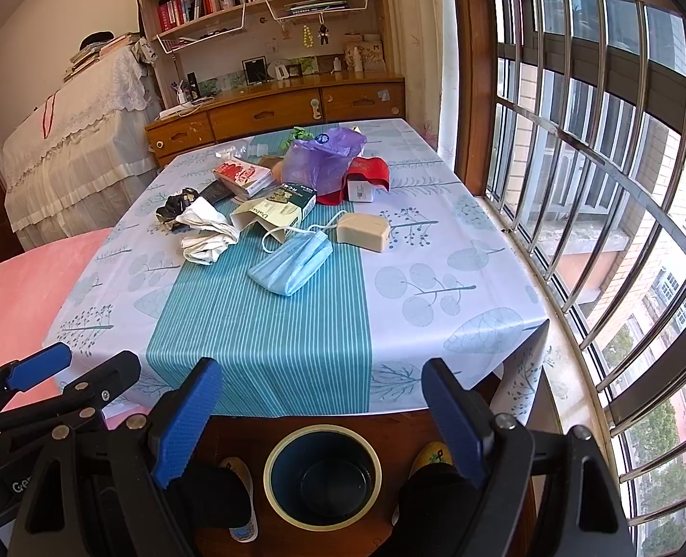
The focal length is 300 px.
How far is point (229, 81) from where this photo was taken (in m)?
1.333

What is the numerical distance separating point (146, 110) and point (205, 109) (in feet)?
1.490

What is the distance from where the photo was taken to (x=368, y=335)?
25.8 centimetres

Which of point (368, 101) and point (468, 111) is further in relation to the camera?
point (368, 101)

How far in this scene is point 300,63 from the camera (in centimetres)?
126.9

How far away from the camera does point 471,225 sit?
356mm

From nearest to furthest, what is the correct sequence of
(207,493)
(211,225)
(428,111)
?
(211,225)
(207,493)
(428,111)

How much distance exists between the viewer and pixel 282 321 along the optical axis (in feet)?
0.907

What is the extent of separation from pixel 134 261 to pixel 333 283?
0.314 m

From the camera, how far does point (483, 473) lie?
0.211ft

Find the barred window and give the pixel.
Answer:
[595, 190]

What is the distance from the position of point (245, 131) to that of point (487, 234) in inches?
44.99

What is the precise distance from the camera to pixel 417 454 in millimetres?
720

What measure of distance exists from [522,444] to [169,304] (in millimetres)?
349

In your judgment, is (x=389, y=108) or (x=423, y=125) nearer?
(x=423, y=125)

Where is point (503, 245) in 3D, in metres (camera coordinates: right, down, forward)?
(0.198, -0.039, 0.324)

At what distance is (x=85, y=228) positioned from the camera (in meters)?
1.222

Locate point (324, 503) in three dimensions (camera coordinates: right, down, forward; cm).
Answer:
(-4.1, 64.5, 66.3)
